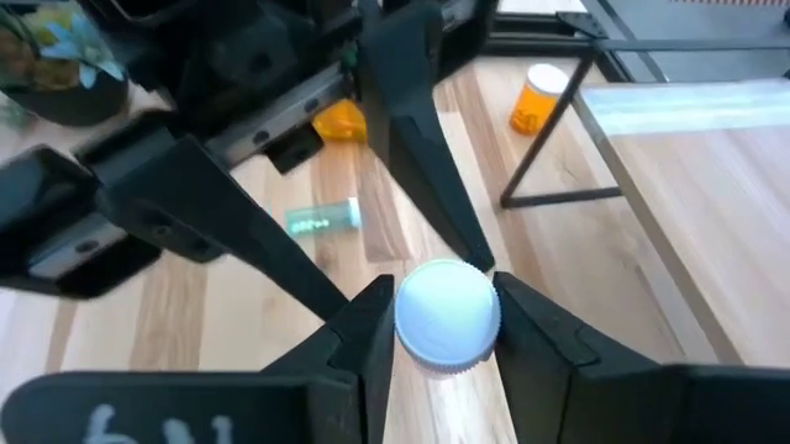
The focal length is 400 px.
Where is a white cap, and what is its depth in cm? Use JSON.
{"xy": [448, 315], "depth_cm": 9.5}
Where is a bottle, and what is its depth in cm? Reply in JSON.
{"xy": [547, 79], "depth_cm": 41.3}
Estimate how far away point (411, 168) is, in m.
0.12
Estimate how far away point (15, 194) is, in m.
0.09
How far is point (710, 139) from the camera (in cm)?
26.6
